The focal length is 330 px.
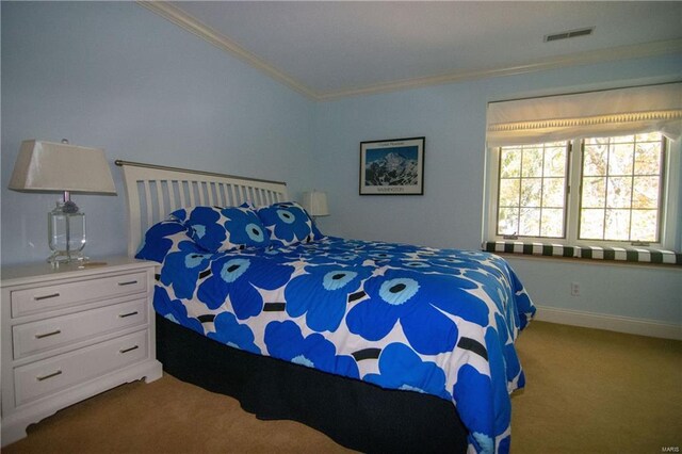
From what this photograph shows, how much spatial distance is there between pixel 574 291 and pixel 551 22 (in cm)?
230

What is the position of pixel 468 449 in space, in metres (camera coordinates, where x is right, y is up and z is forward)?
(0.45, -0.78, 1.14)

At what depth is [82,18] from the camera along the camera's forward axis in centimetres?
192

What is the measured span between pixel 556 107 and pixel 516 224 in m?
1.17

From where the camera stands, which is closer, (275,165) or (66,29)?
(66,29)

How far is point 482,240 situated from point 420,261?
178cm

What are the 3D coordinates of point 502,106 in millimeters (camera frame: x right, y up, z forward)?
(1605, 1203, 3238)

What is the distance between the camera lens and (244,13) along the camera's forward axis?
7.73 feet

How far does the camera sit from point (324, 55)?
2.99 m

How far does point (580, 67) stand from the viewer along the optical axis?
2943mm

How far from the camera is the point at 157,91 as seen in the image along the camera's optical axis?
2.32 m

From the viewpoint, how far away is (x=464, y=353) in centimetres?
112

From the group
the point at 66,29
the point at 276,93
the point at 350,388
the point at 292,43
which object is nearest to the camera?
the point at 350,388

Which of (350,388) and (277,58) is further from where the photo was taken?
(277,58)

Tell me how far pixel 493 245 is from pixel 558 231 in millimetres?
642

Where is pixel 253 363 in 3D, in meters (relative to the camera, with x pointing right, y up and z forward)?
(-0.44, -0.68, 1.61)

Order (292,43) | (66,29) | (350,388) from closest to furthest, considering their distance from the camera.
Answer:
(350,388)
(66,29)
(292,43)

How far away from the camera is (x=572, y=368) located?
2.18 metres

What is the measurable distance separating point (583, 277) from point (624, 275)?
0.99ft

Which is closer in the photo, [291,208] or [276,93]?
[291,208]

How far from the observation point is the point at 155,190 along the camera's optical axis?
2375mm

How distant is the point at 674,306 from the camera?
8.97 ft

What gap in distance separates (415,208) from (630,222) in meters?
1.96
